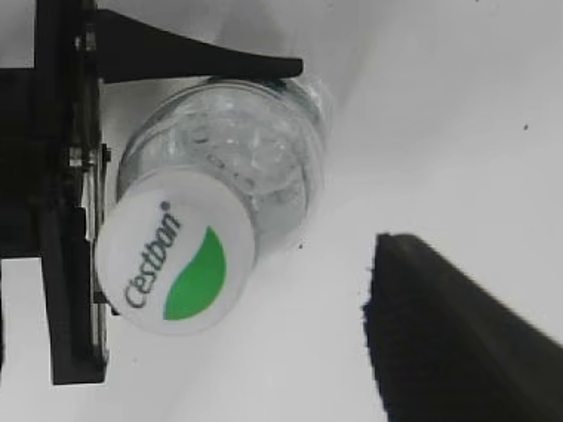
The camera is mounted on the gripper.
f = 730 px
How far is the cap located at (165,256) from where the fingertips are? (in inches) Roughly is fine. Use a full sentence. The gap from the gripper tips to the cap located at (165,256) is around 1 inch.
